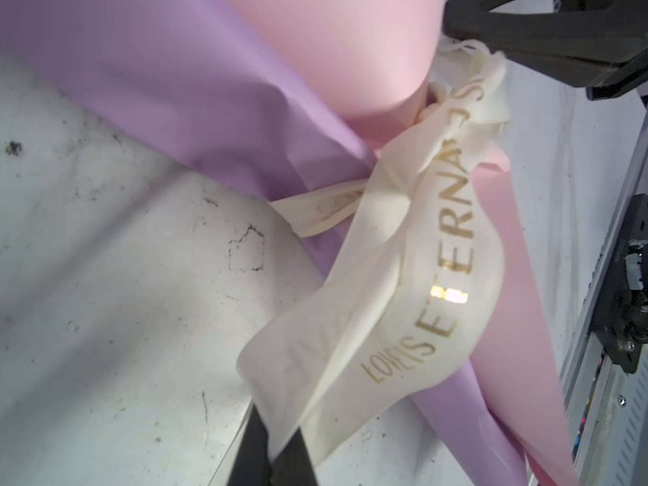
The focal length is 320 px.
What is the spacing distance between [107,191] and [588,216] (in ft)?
1.45

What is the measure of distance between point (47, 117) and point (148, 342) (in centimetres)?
10.1

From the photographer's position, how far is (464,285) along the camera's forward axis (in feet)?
0.26

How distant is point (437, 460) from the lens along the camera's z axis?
0.740 ft

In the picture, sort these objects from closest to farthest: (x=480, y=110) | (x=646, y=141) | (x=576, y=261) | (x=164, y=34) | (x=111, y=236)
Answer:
(x=164, y=34) < (x=480, y=110) < (x=111, y=236) < (x=576, y=261) < (x=646, y=141)

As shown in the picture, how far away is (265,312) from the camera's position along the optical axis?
6.61 inches

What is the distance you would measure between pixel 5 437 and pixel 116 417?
3.7cm

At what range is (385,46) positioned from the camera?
9.1 centimetres

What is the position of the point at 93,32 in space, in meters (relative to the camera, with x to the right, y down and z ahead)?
(-0.058, -0.050, 0.072)

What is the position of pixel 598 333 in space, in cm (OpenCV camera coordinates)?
(26.1, 8.0, 36.2)

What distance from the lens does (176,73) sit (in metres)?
0.08

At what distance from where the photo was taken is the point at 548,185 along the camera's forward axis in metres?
0.34

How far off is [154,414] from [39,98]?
13.7 centimetres

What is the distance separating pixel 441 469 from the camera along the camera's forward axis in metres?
0.23

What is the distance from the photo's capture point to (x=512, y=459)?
0.15 meters

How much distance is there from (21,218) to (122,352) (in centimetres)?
6.6

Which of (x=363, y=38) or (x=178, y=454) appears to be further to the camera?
(x=178, y=454)

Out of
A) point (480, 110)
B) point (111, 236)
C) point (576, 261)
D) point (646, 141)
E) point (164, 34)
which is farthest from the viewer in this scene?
point (646, 141)

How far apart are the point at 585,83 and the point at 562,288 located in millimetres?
211

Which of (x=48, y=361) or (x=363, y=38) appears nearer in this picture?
(x=363, y=38)

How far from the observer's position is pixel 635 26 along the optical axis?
0.486 feet

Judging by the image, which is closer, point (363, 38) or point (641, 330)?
point (363, 38)

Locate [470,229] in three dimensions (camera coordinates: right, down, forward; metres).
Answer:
(0.033, -0.003, 0.081)
